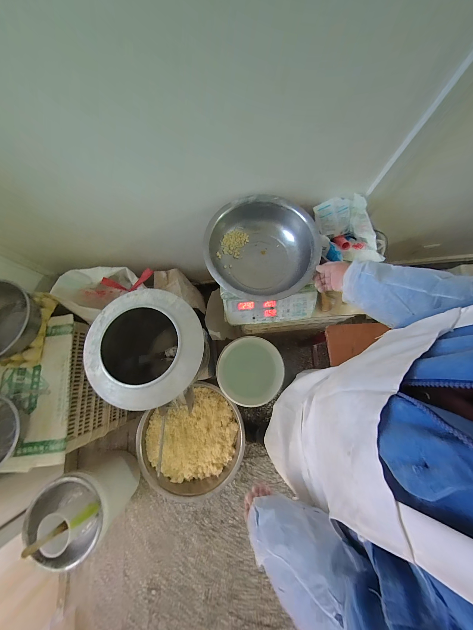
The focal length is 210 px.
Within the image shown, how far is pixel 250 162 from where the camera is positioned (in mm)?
560

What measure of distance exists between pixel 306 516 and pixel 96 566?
1465mm

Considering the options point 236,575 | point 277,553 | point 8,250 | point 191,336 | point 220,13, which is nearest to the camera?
point 220,13

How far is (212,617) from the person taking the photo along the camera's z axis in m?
1.024

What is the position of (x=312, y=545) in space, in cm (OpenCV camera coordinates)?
(10.6, 32.2, 29.2)

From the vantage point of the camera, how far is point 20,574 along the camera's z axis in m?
0.990

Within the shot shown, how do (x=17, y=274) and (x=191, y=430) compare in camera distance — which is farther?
(x=191, y=430)

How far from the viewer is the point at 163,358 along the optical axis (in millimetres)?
906

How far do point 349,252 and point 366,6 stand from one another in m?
0.555

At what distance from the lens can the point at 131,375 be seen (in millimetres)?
840

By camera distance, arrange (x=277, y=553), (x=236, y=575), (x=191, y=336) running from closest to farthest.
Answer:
(x=277, y=553) → (x=191, y=336) → (x=236, y=575)

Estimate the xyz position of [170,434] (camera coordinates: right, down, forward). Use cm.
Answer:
(-35.0, 62.8, 109.9)

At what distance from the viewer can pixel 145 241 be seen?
36.45 inches

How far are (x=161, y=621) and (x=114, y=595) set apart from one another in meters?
0.270

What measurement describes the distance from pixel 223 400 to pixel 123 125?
1.212 m

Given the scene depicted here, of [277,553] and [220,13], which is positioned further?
[277,553]

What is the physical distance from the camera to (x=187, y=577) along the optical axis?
1070 millimetres

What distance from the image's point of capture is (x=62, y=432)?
2.346ft

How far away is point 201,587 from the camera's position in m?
1.054

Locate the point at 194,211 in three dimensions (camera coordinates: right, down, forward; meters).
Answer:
(-0.159, -0.390, 0.784)

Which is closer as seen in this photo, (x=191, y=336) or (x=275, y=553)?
(x=275, y=553)

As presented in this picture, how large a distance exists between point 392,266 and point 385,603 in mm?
515

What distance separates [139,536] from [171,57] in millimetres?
1859
